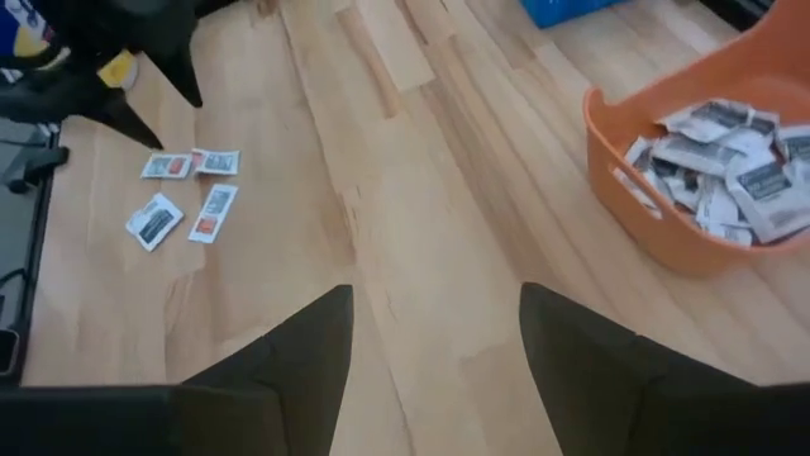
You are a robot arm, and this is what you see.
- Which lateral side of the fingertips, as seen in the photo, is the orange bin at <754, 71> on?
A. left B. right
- B.
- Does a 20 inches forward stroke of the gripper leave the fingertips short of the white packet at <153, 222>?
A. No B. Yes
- A.
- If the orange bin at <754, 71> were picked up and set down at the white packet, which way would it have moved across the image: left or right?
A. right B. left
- B.
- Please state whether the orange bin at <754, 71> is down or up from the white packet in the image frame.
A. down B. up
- B.
